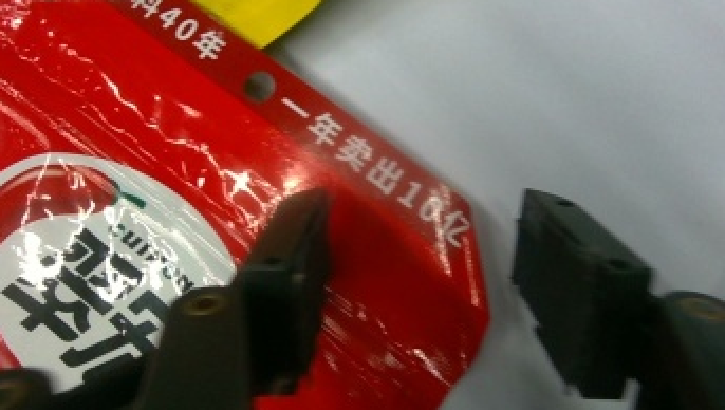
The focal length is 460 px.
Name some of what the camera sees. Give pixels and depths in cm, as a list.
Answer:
- red packet (89,214): 11.5 cm

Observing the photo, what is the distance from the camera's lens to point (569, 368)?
0.072 m

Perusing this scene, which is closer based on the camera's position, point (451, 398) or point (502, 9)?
point (451, 398)

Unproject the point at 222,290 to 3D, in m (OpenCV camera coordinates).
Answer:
(-0.021, 0.013, 0.071)

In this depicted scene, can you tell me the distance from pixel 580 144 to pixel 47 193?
0.135 m

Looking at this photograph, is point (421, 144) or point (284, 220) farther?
point (421, 144)

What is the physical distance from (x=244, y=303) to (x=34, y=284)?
0.245 feet

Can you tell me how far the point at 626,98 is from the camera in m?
0.116

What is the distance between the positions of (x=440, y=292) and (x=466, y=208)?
0.84 inches

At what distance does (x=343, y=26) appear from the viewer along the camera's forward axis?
135mm

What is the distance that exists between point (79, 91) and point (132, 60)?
0.016m

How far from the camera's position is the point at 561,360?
0.245 feet

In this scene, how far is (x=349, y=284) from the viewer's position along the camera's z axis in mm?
108

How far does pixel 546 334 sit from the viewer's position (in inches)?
3.12

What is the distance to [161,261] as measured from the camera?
0.112 m

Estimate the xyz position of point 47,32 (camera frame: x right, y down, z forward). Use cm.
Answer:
(-8.4, -4.6, 12.4)

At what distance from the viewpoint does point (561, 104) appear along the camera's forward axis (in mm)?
118

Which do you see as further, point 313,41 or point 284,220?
point 313,41
